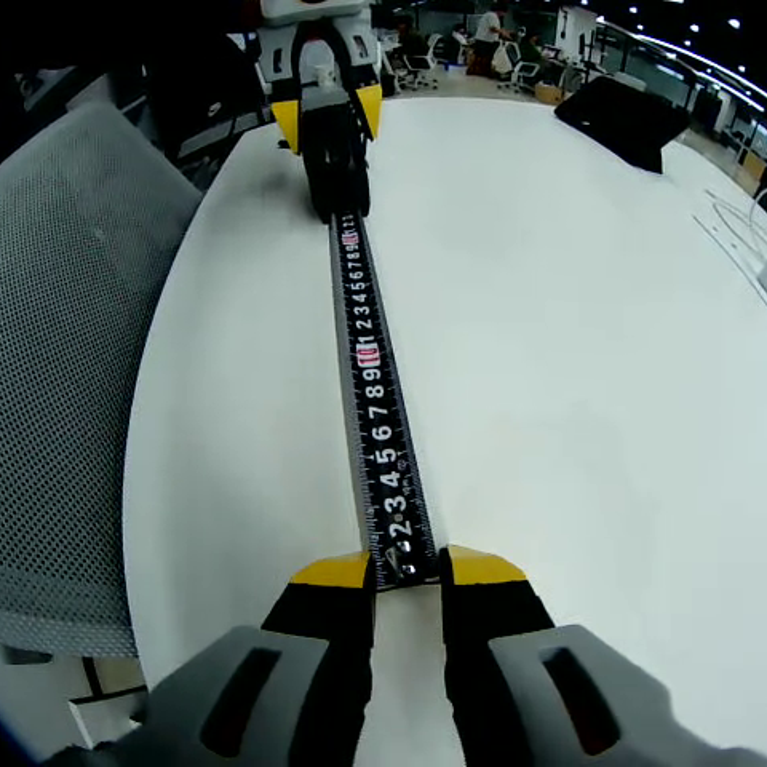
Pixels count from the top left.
How far off is the tape measure from whoever took this picture? A rough figure will do.
roughly 135 mm
Width of the tape measure please. A rough figure will do.
roughly 26 mm
